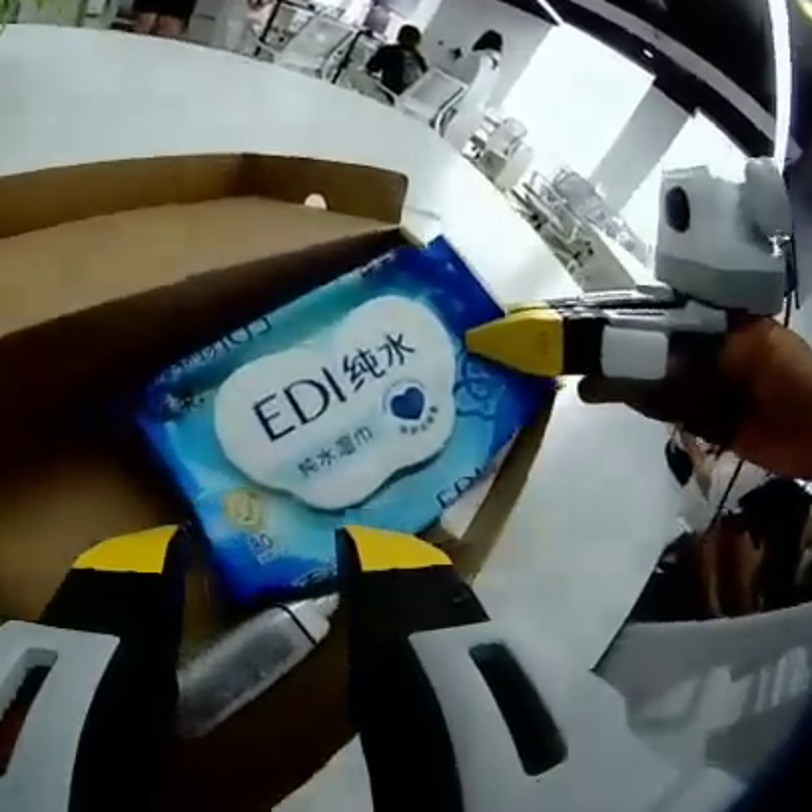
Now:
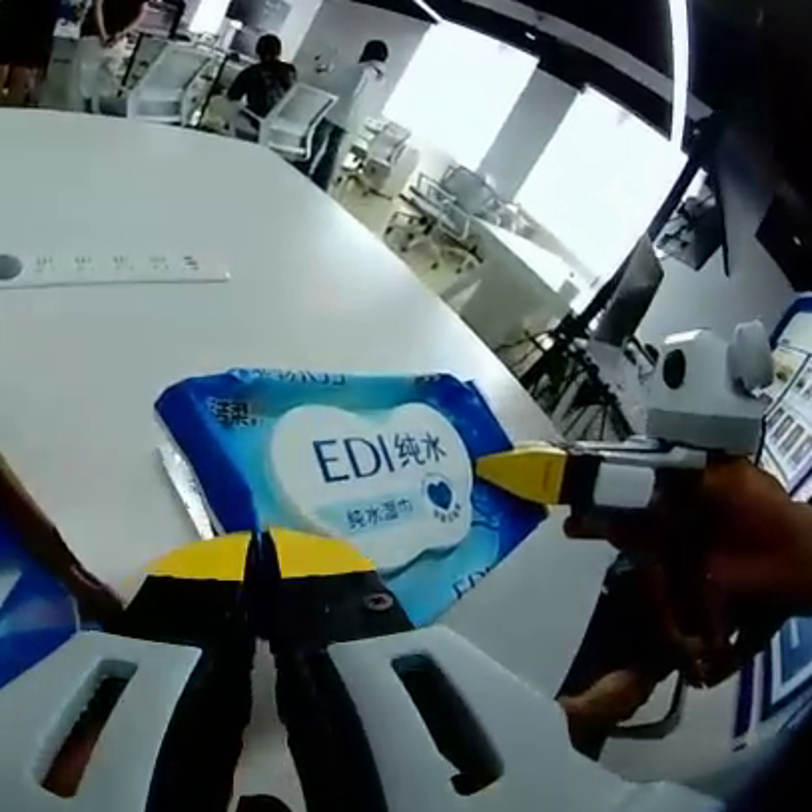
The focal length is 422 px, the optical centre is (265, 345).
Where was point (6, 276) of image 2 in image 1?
hidden
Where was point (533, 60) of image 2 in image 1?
[649, 77]
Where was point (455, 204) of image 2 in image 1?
[566, 207]
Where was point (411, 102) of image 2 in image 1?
[531, 102]
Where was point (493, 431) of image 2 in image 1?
moved
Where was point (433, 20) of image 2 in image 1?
[554, 22]
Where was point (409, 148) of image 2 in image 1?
[525, 145]
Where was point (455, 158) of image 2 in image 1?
[569, 164]
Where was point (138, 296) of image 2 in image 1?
hidden
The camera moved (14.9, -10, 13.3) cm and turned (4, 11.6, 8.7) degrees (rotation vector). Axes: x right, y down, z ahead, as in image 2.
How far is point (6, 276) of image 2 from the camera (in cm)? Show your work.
In image 1: hidden, so can't triangulate
Depth ≈ 33.7 cm
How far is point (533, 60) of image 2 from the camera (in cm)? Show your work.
In image 1: (649, 77)
Lens distortion: too large to triangulate
Depth ≈ 343.0 cm
